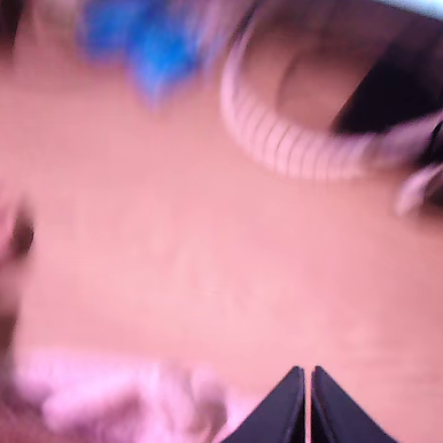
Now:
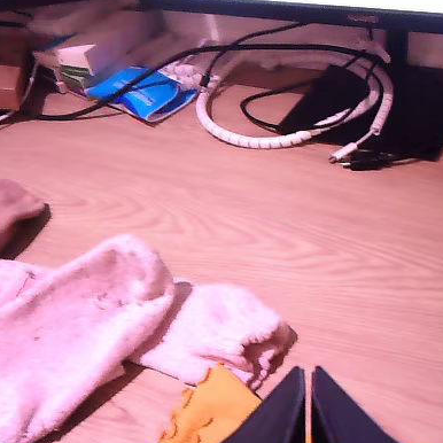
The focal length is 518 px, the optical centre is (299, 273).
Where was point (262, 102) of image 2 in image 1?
[303, 84]
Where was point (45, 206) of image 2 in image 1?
[18, 212]
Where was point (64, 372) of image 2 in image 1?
out of view
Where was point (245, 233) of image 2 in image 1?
[285, 297]
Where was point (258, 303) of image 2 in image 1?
hidden
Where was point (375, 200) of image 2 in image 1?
out of view
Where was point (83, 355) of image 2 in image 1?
out of view
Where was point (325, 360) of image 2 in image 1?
out of view
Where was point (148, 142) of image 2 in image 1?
[156, 126]
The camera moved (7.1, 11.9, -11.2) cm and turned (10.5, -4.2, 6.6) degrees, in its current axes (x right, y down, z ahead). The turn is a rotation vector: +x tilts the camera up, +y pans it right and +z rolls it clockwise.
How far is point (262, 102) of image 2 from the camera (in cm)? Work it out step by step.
Same point in image 1: (303, 84)
Lens distortion: small
Without the rotation = (303, 84) rotated by (-10.5, 4.2, -6.6) degrees = (325, 184)
Parallax in y = 184 − 102 = 82 px
Pixels from centre = 184 − 273 = -89 px
Depth = (focal length × move down − pixels from centre × move ahead) ÷ parallax = (518 × 11.9 − (-89) × (-11.2)) ÷ 82 = (6164.2 − 996.8) ÷ 82 = 5167.4 ÷ 82 = 63.0 cm
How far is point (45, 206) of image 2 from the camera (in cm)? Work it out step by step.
Same point in image 1: (18, 212)
Lens distortion: small
Without the rotation = (18, 212) rotated by (-10.5, 4.2, -6.6) degrees = (66, 337)
Parallax in y = 337 − 206 = 131 px
Pixels from centre = 337 − 273 = 64 px
Depth = (focal length × move down − pixels from centre × move ahead) ÷ parallax = (518 × 11.9 − 64 × (-11.2)) ÷ 131 = (6164.2 − (-716.8)) ÷ 131 = 6881 ÷ 131 = 52.5 cm
